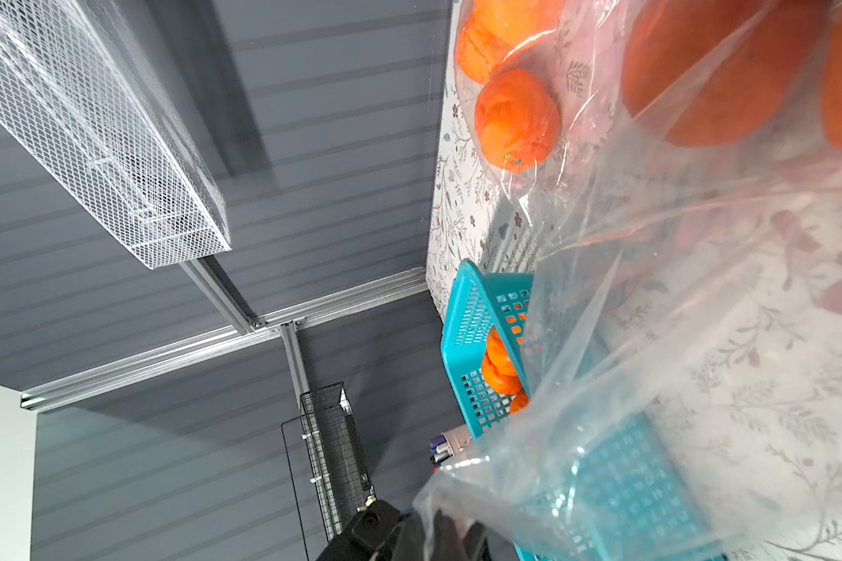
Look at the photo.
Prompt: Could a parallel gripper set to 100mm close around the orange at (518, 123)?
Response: yes

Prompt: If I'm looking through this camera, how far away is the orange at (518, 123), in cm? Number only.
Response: 32.1

